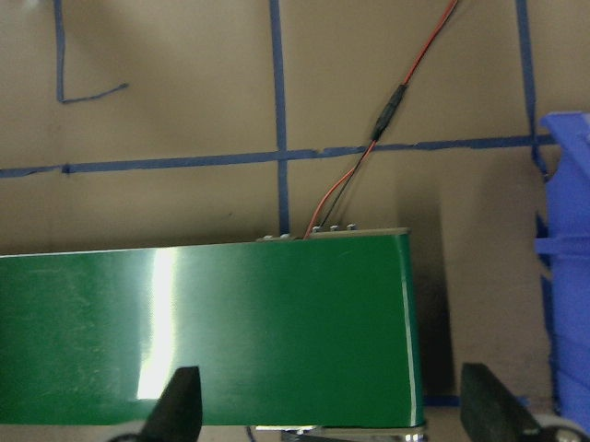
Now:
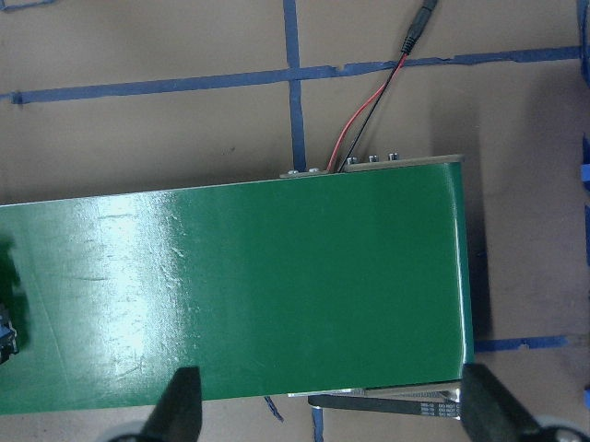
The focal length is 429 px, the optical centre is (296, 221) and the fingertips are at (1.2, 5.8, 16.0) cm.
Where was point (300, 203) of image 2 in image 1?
[272, 262]
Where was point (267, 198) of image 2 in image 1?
[246, 258]
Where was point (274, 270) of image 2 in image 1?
[251, 317]
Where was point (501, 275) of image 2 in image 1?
[463, 335]
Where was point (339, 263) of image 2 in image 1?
[305, 315]
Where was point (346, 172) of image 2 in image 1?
[310, 239]
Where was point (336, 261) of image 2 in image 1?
[302, 314]
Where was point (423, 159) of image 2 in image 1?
[376, 231]
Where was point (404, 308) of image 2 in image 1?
[360, 359]
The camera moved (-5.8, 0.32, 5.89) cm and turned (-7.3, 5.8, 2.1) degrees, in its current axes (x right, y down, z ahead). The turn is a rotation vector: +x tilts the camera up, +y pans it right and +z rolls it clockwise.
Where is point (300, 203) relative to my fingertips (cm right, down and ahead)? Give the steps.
Match in image 1: (272, 262)
Lens distortion: small
Without the rotation = (272, 262) rotated by (7.3, -5.8, -2.1) degrees = (229, 209)
Shift in x = 229 − 300 = -71 px
Pixels from centre = 229 − 296 = -67 px
Depth = (focal length × move right − pixels from centre × move ahead) ÷ shift = (429 × (-5.8) − (-67) × 5.89) ÷ (-71) = (-2488.2 − (-394.63)) ÷ (-71) = -2093.57 ÷ (-71) = 29.5 cm
Right of the camera = (x − centre x) × depth ÷ focal length = (300 − 296) × 29.5 ÷ 429 = 0.3 cm
Down from the camera = (y − centre y) × depth ÷ focal length = (203 − 221) × 29.5 ÷ 429 = -1.2 cm
From the fingertips = (right, down, depth) − fingertips = (0.3, -1.2, 29.5) − (1.2, 5.8, 16.0) = (-0.9, -7.0, 13.5) cm
Is that point where the fingertips would close? no
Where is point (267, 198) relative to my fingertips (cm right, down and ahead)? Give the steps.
Match in image 1: (246, 258)
Lens distortion: small
Without the rotation = (246, 258) rotated by (7.3, -5.8, -2.1) degrees = (202, 206)
Shift in x = 202 − 267 = -65 px
Pixels from centre = 202 − 296 = -94 px
Depth = (focal length × move right − pixels from centre × move ahead) ÷ shift = (429 × (-5.8) − (-94) × 5.89) ÷ (-65) = (-2488.2 − (-553.66)) ÷ (-65) = -1934.54 ÷ (-65) = 29.8 cm
Right of the camera = (x − centre x) × depth ÷ focal length = (267 − 296) × 29.8 ÷ 429 = -2.0 cm
Down from the camera = (y − centre y) × depth ÷ focal length = (198 − 221) × 29.8 ÷ 429 = -1.6 cm
From the fingertips = (right, down, depth) − fingertips = (-2.0, -1.6, 29.8) − (1.2, 5.8, 16.0) = (-3.2, -7.4, 13.8) cm
Is that point where the fingertips would close? no
